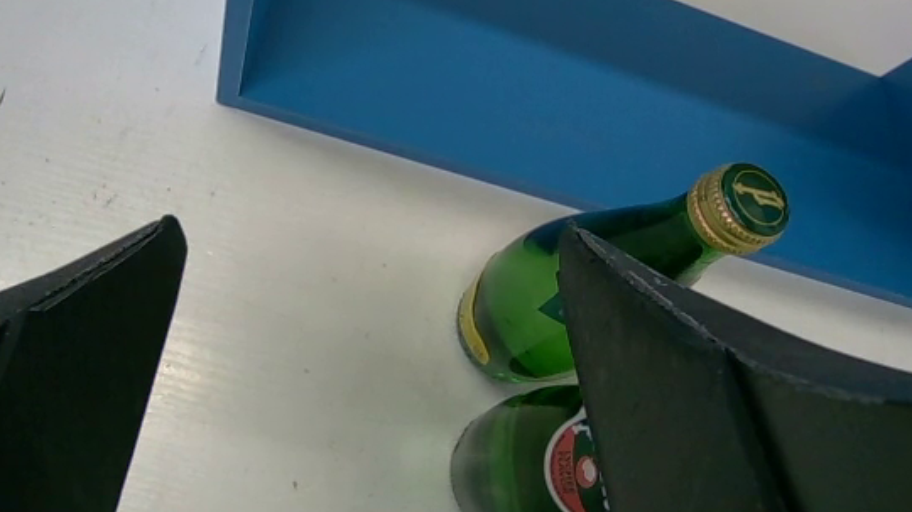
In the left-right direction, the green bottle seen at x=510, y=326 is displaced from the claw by 0.057 m to the right.
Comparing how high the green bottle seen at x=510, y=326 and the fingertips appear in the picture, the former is lower.
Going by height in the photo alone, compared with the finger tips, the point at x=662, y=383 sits lower.
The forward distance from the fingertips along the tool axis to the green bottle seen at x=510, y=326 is 0.049 m.
